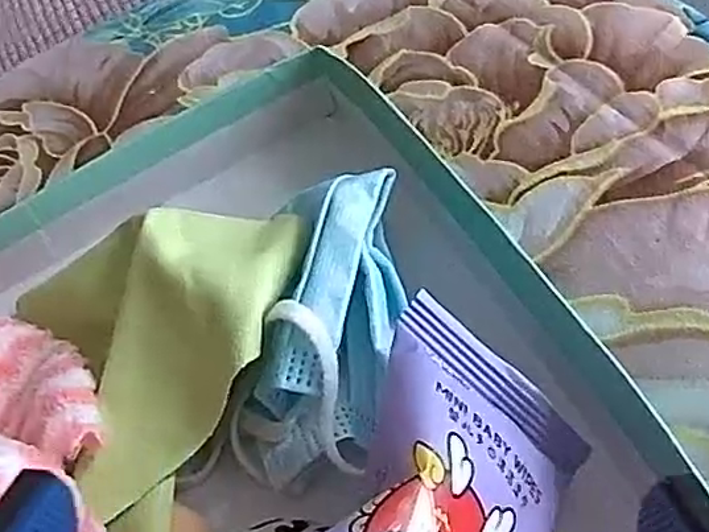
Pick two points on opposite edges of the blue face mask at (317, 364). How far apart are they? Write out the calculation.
True size ≈ 9.0 cm
Edges: (287, 485), (366, 173)
Apparent size = sqrt((366 - 287)^2 + (485 - 173)^2) = 322 px
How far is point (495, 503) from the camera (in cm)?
16.4
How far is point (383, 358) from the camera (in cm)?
20.5
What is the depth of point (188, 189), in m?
0.294
